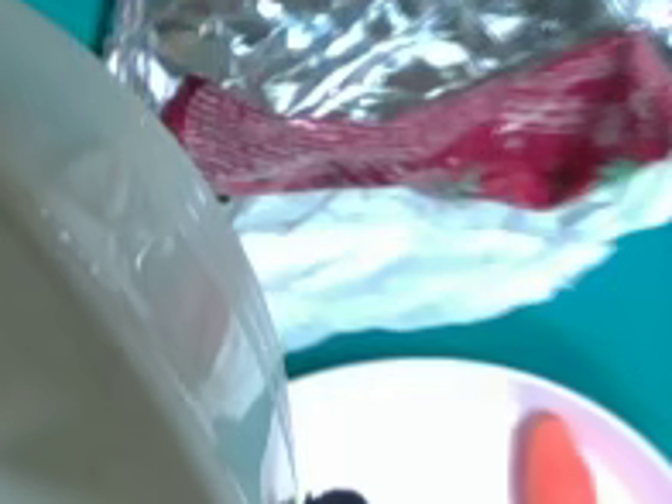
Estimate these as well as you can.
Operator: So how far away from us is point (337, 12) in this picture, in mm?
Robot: 221 mm
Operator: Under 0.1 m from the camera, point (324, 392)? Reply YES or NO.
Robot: NO
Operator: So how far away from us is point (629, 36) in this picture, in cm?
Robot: 22 cm
